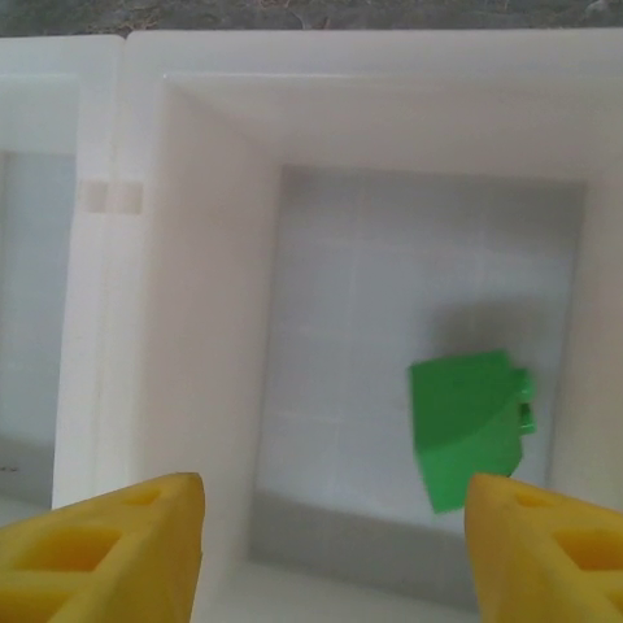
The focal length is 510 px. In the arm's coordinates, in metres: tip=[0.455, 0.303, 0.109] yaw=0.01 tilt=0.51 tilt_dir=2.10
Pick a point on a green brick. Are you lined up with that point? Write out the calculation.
Green brick: pixel (469, 426)
Going straight down, the gripper lands at: (400, 407)
Offset right in the image ≈ 0.023 m
Offset up in the image ≈ 0.002 m
Image right, in the arm's axes = (cos(yaw), sin(yaw)) = (cos(0.01), sin(0.01)) = (1.000, 0.010)
Image up, in the arm's axes = (-sin(yaw), cos(yaw)) = (-0.010, 1.000)
Move = offset right · image right + offset up · image up = 0.023 · (1.000, 0.010) + 0.002 · (-0.010, 1.000) = (0.023, 0.002) m
Goal = tip + move = (0.455, 0.303) + (0.023, 0.002) = (0.478, 0.305) m
Distance to move = √(0.023² + 0.002²) = 0.023 m
Lined up (within 0.02 m)? 0.023 ≥ 0.02, so no
